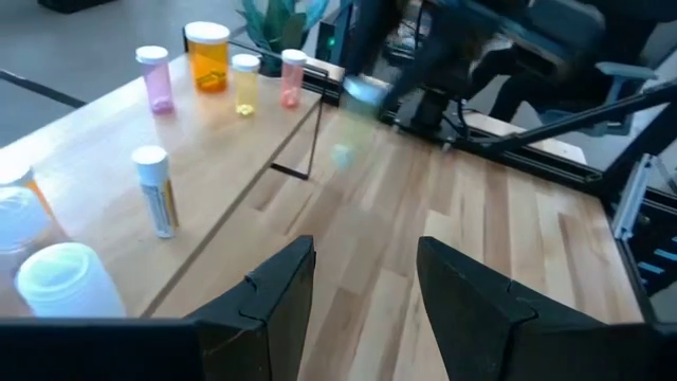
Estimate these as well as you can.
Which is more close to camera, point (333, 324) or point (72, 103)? Point (333, 324).
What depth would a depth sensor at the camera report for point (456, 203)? Around 57.8 centimeters.
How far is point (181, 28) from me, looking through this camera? Around 283.2 centimeters.
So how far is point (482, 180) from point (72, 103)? Around 223.1 centimeters.
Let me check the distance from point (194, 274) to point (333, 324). Around 17.2 centimeters.
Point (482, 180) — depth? Around 64.0 centimeters.
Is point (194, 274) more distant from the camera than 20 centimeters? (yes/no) Yes.
